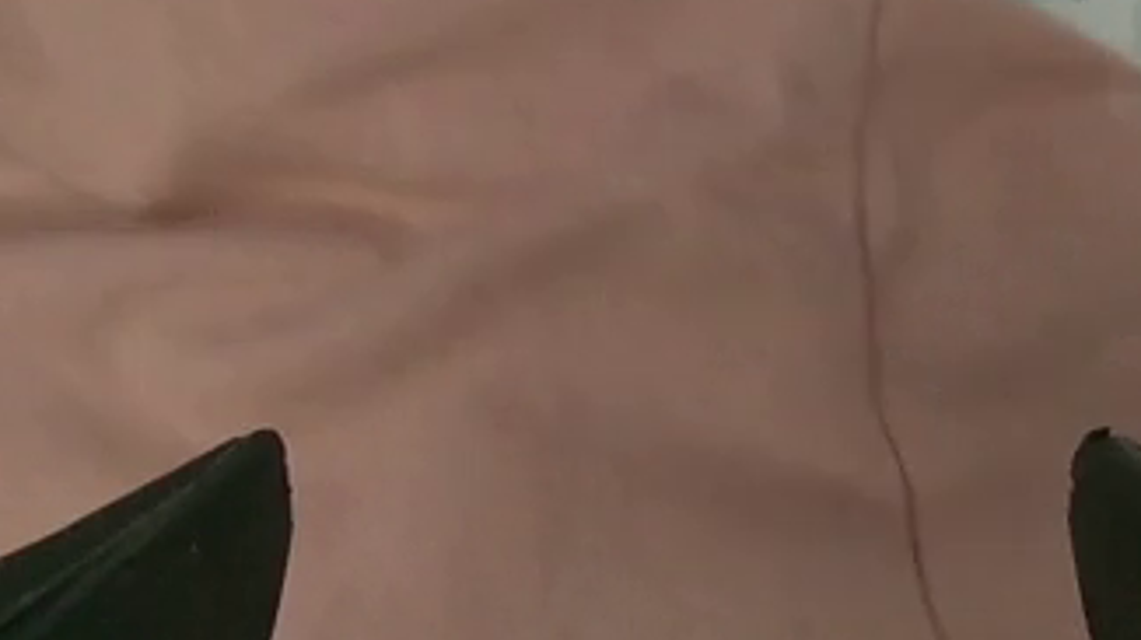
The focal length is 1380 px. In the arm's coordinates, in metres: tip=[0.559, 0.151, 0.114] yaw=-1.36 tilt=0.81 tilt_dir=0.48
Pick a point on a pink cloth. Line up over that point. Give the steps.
Pink cloth: pixel (680, 267)
Going straight down, the gripper lands at: (817, 366)
Offset right in the image: about -0.023 m
Offset up in the image: about 0.016 m
Image right, in the arm's axes = (cos(yaw), sin(yaw)) = (cos(-1.36), sin(-1.36)) = (0.209, -0.978)
Image up, in the arm's axes = (-sin(yaw), cos(yaw)) = (0.978, 0.209)
Move = offset right * image right + offset up * image up = -0.023 * (0.209, -0.978) + 0.016 * (0.978, 0.209) = (0.011, 0.026) m
New position = tip + move = (0.559, 0.151) + (0.011, 0.026) = (0.570, 0.177) m
Length of the move = sqrt(0.011^2 + 0.026^2) = 0.028 m
Lined up before the move (within 0.02 m)? 0.028 >= 0.02, so no
